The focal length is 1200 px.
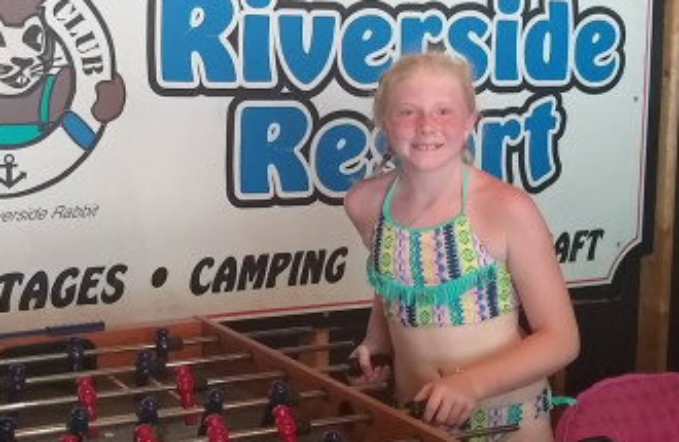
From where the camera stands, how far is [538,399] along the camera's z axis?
2.55m

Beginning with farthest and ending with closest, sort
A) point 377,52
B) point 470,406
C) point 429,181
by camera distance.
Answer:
point 377,52 → point 429,181 → point 470,406

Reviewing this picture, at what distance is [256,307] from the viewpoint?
3.34m

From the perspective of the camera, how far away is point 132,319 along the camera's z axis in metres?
3.15

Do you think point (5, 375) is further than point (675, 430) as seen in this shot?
No

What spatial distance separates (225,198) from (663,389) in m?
1.21

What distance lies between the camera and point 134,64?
3089 millimetres

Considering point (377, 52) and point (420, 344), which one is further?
point (377, 52)

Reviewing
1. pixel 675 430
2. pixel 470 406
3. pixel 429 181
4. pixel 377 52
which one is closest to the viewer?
pixel 470 406

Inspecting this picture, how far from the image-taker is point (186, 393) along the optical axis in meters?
2.16

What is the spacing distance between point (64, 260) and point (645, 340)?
2110mm

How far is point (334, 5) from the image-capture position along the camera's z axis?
3.37m

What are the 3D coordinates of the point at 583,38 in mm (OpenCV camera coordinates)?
(752, -570, 3818)

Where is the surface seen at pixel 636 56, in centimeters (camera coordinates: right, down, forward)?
(94, -53, 394)

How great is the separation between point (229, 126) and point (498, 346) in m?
1.15

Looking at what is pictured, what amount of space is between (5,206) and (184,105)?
0.55m

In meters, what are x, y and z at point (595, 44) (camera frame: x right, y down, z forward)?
(0.80, -0.55, 3.85)

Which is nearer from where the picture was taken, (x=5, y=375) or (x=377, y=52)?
(x=5, y=375)

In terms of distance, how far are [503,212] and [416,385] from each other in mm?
399

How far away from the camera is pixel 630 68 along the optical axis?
155 inches

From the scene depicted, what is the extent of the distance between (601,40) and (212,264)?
58.2 inches

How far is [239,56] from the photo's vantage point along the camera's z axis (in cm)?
324

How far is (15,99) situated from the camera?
9.67ft
